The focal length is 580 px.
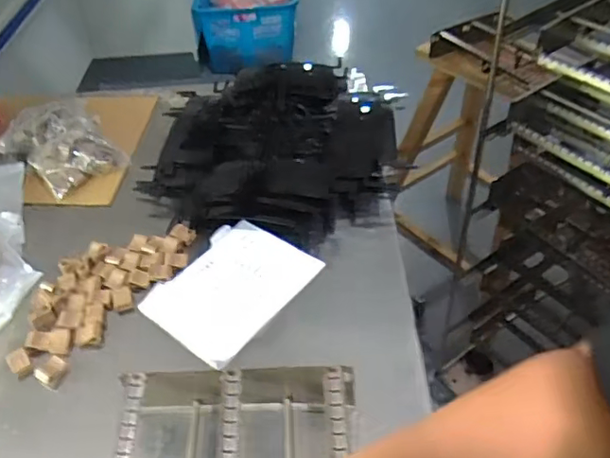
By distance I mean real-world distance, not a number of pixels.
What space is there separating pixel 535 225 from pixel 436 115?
42.4cm

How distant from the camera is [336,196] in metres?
0.718

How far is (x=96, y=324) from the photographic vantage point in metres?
0.616

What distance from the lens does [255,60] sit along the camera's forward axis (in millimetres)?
2657

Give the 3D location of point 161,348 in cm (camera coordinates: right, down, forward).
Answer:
(-15.4, 12.7, 61.0)

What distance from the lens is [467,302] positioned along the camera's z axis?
127.7cm

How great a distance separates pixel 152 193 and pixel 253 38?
1984 millimetres

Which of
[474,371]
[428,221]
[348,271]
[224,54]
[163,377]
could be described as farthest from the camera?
[224,54]

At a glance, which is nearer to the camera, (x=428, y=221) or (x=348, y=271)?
(x=348, y=271)

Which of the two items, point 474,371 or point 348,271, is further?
point 474,371

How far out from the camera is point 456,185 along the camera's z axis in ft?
6.401

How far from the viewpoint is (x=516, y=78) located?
1244mm

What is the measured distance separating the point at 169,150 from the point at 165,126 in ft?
0.244

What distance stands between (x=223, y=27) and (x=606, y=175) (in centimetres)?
222.6

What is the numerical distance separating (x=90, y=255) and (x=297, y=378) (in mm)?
315

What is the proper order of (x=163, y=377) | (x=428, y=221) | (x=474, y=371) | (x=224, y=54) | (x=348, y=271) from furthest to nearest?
1. (x=224, y=54)
2. (x=428, y=221)
3. (x=474, y=371)
4. (x=348, y=271)
5. (x=163, y=377)

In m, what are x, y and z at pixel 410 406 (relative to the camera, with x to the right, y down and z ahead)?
(0.096, 0.163, 0.561)

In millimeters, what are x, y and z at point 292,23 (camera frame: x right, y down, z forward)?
(-62, -984, 2712)

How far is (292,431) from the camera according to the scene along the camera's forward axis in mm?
552

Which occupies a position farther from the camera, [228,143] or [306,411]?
[228,143]

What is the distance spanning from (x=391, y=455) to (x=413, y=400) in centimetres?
23.8

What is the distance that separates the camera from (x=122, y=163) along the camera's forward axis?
820 mm

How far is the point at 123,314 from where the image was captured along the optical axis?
0.641 metres
